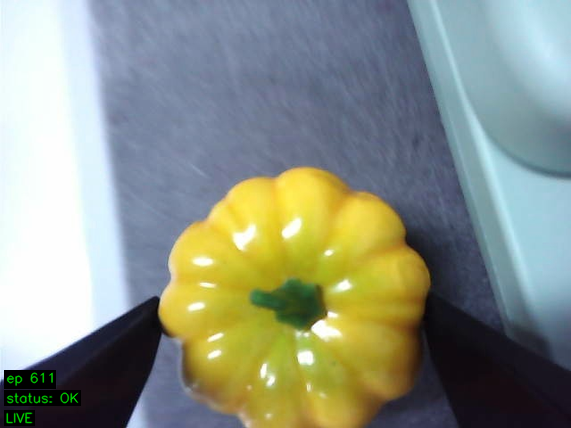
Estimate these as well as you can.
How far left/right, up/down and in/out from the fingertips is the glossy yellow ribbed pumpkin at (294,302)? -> Left: 0mm, then up: 17mm, then back: 22mm.
